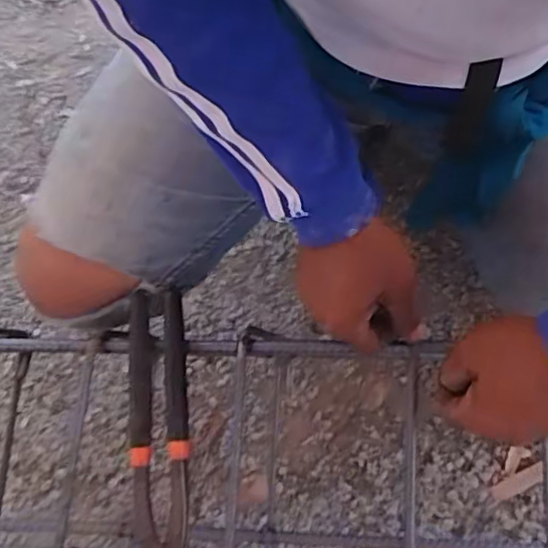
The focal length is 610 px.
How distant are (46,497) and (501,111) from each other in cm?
67.2

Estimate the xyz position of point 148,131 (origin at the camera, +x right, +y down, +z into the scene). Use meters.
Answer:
(-0.091, -0.109, 0.478)

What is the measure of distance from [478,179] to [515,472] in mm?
368

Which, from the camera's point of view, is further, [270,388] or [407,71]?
[270,388]

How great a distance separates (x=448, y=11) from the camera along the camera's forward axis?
0.335 metres

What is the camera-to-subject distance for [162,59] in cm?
33.9

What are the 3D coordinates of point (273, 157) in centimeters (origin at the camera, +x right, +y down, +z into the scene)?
(0.1, -7.2, 37.6)

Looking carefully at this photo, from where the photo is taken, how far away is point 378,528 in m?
0.700

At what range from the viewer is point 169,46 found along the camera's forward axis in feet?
1.101

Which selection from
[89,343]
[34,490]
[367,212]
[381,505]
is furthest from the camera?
[34,490]

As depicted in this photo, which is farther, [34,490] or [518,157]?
[34,490]

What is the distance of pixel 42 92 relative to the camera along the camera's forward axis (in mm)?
873

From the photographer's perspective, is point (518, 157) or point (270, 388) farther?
point (270, 388)

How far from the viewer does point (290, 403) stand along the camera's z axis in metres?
0.737

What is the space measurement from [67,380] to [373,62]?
0.574 m

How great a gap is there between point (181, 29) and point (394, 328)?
242 mm

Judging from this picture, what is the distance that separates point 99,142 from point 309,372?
0.371m

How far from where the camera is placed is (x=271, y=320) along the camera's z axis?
755mm

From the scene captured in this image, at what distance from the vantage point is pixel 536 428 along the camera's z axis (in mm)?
370

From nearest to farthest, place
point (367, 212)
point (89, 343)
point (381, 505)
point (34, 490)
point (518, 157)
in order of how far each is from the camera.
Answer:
point (367, 212)
point (518, 157)
point (89, 343)
point (381, 505)
point (34, 490)

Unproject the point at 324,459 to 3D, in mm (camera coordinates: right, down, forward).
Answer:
(63, 209, 722)

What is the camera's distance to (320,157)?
38.3cm

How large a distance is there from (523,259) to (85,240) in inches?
14.62
